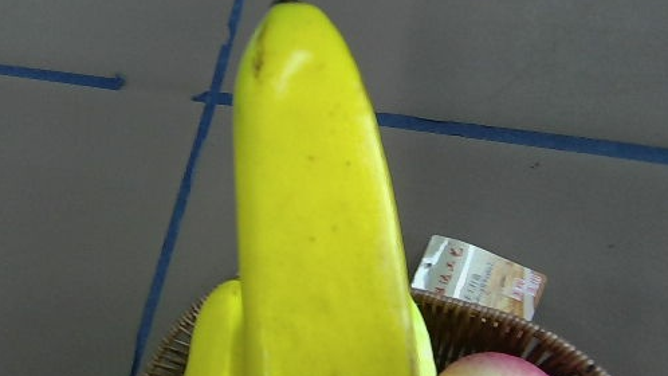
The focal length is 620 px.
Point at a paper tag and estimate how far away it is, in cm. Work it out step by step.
Position in the image: (456, 270)
Opposite edges: (422, 260), (541, 292)
Apparent span = √((541 − 422)² + (292 − 260)²) = 123 px
Physical span ≈ 7.3 cm
Distance = focal length × physical span ÷ apparent span = 620 × 7.3 ÷ 123 = 36.8 cm
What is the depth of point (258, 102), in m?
0.118
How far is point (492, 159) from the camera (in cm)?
40.7
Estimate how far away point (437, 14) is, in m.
0.446
